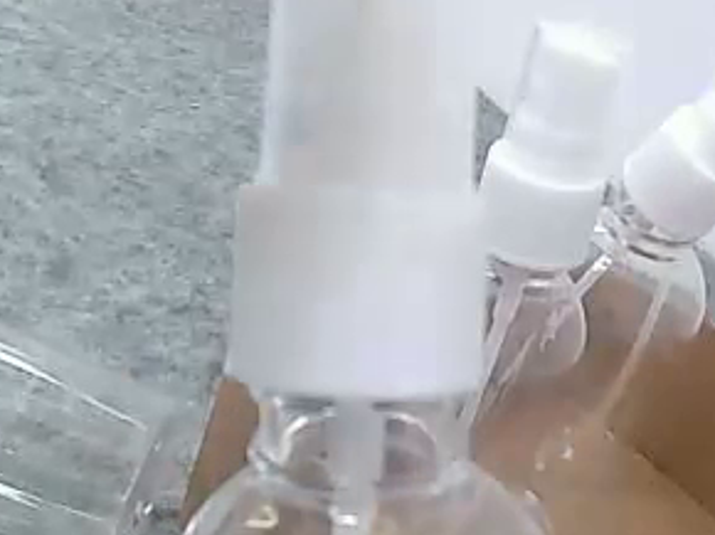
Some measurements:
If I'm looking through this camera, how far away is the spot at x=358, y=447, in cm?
roughly 10.1 centimeters
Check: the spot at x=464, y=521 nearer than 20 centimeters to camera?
yes
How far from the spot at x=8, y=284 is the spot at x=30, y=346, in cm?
roughly 2.7 centimeters
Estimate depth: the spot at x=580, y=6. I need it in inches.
roughly 20.8 inches
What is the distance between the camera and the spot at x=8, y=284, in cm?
roughly 33.8 centimeters
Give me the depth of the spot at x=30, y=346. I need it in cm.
roughly 32.0 centimeters
